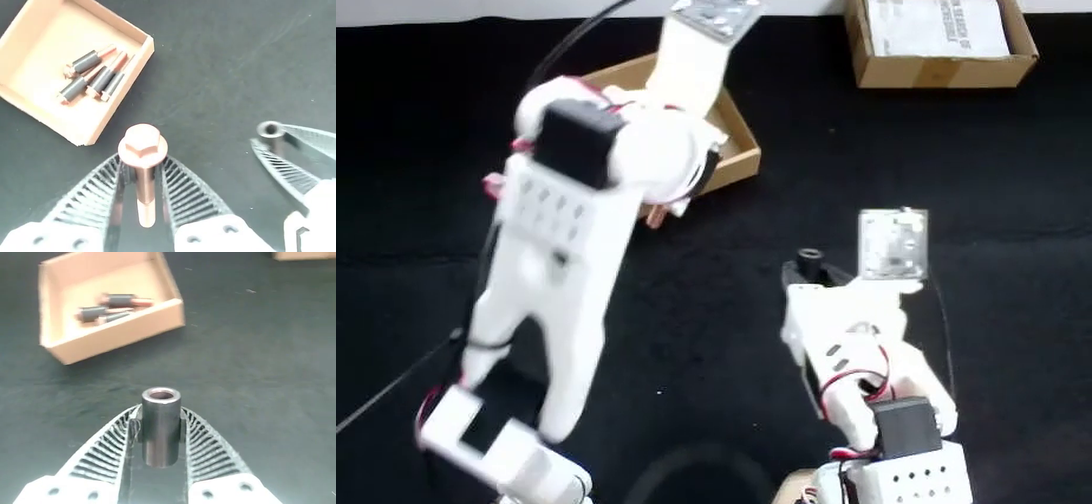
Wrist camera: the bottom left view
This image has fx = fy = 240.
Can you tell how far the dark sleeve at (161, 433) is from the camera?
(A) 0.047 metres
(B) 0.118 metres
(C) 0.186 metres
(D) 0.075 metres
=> B
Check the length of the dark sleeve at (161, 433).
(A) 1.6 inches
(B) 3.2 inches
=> A
